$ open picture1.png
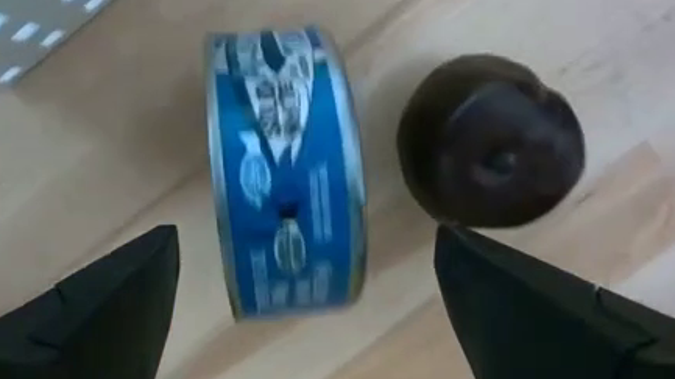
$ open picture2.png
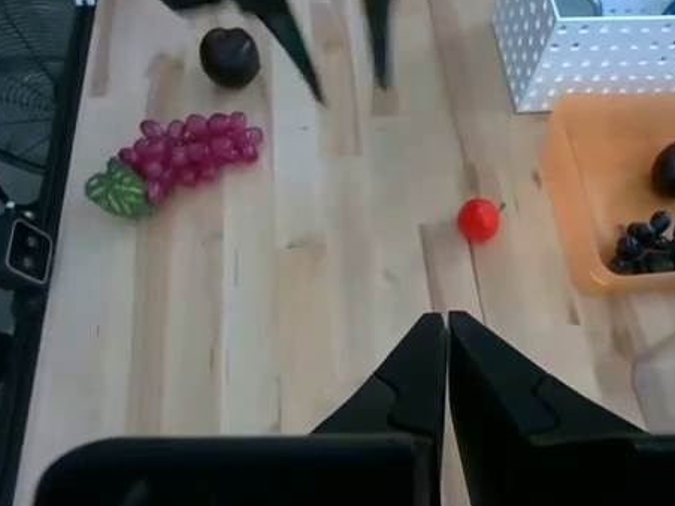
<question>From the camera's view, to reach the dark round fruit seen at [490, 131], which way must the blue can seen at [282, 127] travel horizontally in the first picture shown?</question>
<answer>Right</answer>
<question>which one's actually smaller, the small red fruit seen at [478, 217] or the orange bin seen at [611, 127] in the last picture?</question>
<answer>The small red fruit</answer>
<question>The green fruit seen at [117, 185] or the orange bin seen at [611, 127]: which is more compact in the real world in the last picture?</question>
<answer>The green fruit</answer>
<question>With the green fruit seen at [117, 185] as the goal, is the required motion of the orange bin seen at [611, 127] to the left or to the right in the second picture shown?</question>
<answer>Left</answer>
